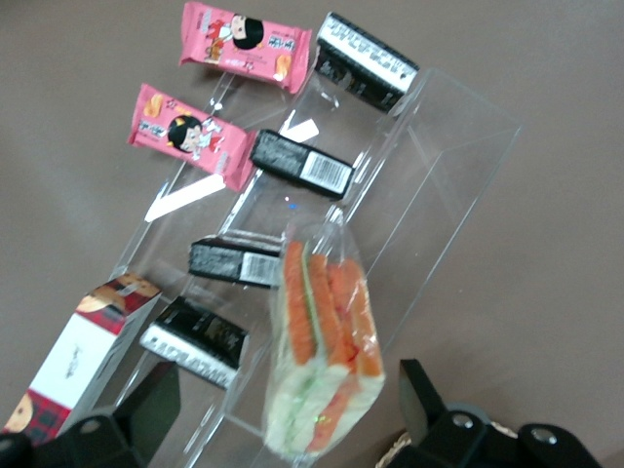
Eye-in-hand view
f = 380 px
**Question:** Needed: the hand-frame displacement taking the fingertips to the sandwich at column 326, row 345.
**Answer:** right by 1.4 cm, then up by 0.1 cm, then forward by 1.5 cm

